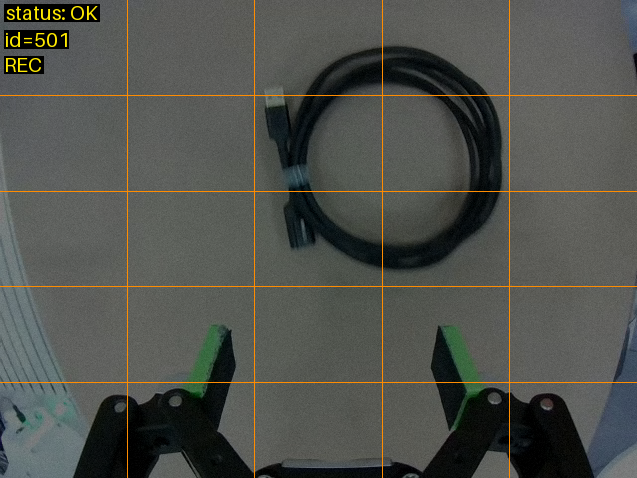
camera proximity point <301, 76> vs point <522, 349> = point <301, 76>
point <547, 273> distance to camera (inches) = 10.4
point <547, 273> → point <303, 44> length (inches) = 10.4
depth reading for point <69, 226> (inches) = 9.5
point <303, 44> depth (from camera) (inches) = 8.5
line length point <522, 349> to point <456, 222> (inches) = 5.8
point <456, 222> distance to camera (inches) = 9.3
